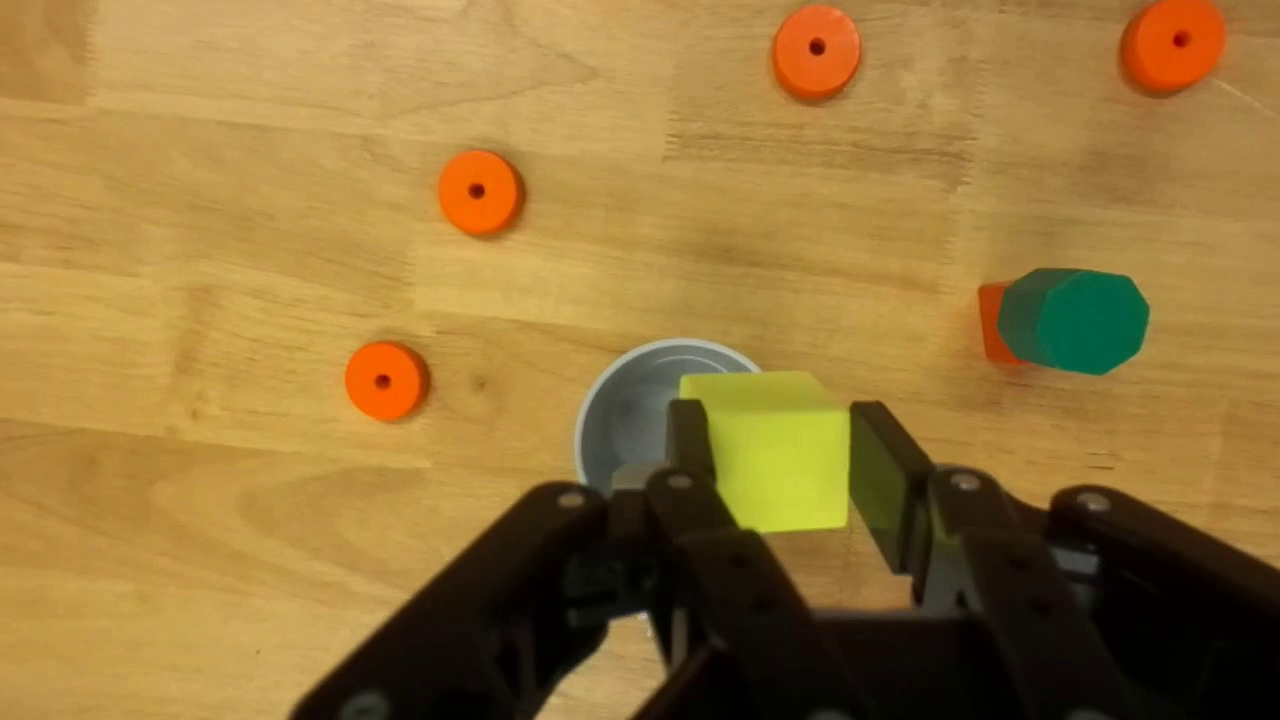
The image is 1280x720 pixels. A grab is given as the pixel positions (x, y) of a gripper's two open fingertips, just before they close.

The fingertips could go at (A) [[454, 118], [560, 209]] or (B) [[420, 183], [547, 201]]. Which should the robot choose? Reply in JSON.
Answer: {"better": "B", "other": "slips"}

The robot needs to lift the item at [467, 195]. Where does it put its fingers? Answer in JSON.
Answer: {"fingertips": [[464, 254], [504, 131]]}

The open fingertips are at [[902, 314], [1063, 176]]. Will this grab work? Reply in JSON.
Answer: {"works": false, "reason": "misses"}

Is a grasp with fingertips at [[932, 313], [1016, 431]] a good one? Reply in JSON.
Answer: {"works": false, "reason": "misses"}

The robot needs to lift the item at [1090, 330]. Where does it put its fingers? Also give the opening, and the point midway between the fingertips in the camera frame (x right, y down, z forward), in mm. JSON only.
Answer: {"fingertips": [[1038, 391], [1068, 243]], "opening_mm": 58, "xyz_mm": [161, -18, 289]}

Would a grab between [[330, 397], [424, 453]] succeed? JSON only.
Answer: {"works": false, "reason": "slips"}

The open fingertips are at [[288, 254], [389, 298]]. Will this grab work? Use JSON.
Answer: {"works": false, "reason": "misses"}

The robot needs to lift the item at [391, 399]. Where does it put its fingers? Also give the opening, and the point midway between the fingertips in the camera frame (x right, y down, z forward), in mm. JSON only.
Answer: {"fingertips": [[366, 320], [413, 435]], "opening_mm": 58, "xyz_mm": [-119, 7, 345]}

